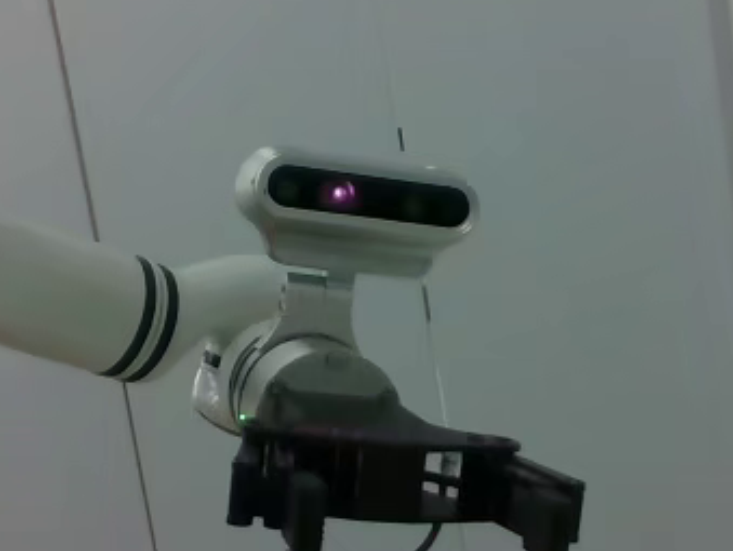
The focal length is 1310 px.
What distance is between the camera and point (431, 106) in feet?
4.756

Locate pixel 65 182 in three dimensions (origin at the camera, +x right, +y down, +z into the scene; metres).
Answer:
(-0.336, -0.103, 1.494)

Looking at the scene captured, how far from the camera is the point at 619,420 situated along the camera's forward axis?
4.758 ft

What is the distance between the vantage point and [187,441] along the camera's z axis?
1.510 m

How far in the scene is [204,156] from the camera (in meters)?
1.478

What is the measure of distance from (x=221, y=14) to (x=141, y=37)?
0.092 metres

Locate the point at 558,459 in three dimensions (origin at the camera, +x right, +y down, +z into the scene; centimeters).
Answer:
(21.8, 20.8, 146.3)

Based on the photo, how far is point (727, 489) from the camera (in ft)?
4.717

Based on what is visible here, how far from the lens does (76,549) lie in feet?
5.036

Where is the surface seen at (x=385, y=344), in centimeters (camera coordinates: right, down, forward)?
(2.2, 7.8, 147.7)

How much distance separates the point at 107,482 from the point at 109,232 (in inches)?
11.47

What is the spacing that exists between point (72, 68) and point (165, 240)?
213 mm

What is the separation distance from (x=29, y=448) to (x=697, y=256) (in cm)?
79.2

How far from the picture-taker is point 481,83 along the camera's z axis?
1.442 meters

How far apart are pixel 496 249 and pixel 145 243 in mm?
395

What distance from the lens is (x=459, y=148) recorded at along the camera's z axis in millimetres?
1451

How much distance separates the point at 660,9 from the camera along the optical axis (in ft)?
4.638

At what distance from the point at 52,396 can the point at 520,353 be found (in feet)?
1.769
